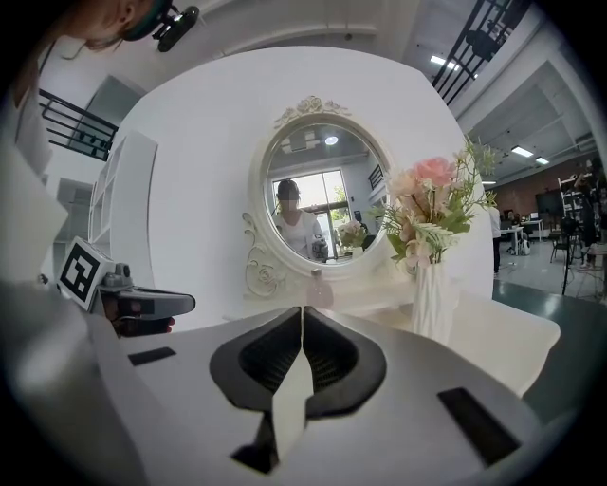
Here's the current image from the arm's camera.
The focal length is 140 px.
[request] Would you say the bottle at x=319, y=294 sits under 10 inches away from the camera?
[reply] No.
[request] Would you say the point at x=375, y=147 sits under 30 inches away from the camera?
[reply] Yes.
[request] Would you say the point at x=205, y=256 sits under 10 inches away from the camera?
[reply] No.
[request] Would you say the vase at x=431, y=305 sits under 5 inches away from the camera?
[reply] No.
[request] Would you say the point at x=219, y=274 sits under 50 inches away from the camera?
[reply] Yes.
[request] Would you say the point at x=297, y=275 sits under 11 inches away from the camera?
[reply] No.
